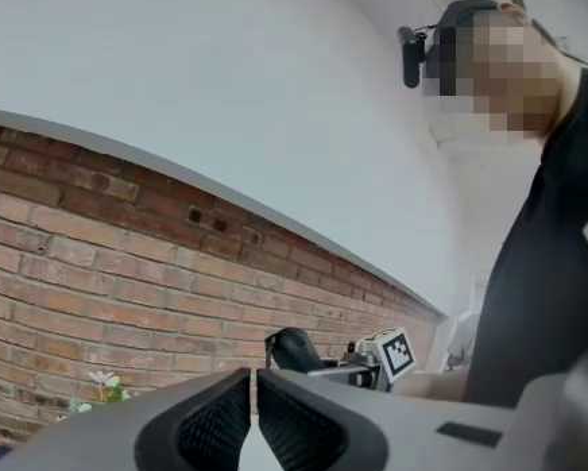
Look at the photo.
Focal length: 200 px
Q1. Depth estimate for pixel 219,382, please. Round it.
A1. 8 cm.

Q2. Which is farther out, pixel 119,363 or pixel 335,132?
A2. Pixel 335,132.

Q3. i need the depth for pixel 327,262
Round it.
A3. 83 cm.

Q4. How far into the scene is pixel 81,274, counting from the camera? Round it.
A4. 30 cm.

